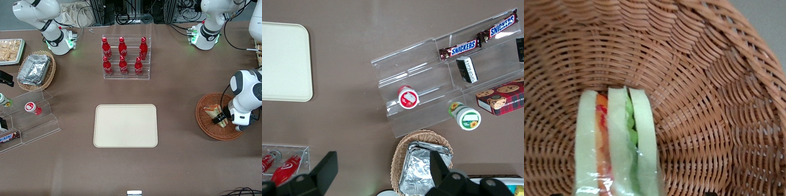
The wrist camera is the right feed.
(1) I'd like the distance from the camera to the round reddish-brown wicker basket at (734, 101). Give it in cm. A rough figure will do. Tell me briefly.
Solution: The camera is separated from the round reddish-brown wicker basket at (734, 101) by 19 centimeters.
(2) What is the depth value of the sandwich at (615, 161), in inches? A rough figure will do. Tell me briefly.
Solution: Relative to the camera, the sandwich at (615, 161) sits at a depth of 6 inches.
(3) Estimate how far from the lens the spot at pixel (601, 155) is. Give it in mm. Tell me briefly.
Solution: The z-distance from the camera to the spot at pixel (601, 155) is 153 millimeters.
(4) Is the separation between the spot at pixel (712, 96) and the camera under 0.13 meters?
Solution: no
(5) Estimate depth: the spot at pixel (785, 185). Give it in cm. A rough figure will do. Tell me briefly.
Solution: The spot at pixel (785, 185) sits 17 centimeters from the camera.
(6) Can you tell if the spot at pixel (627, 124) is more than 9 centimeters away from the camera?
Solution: yes
